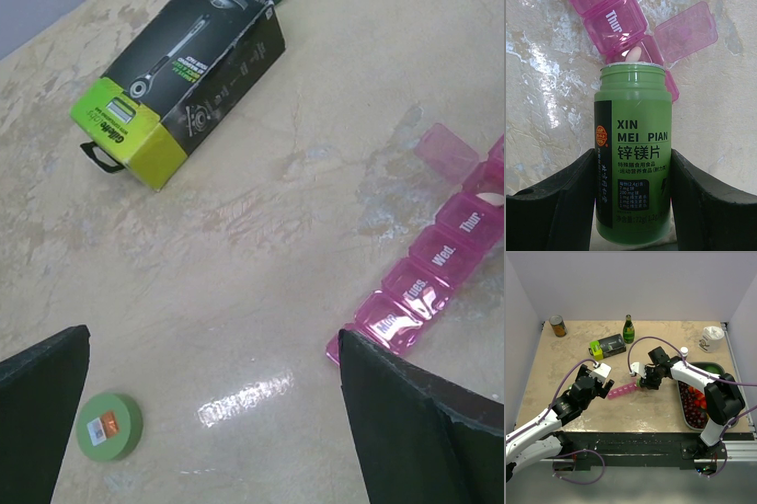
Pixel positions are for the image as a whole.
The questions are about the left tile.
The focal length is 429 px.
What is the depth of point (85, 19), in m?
0.507
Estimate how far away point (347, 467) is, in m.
0.276
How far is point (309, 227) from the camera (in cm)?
33.5
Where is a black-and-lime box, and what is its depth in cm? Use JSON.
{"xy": [180, 93], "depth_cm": 35.1}
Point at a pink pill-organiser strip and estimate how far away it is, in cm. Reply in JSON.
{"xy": [437, 274], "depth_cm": 27.2}
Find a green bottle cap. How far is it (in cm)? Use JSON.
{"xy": [110, 425], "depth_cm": 31.9}
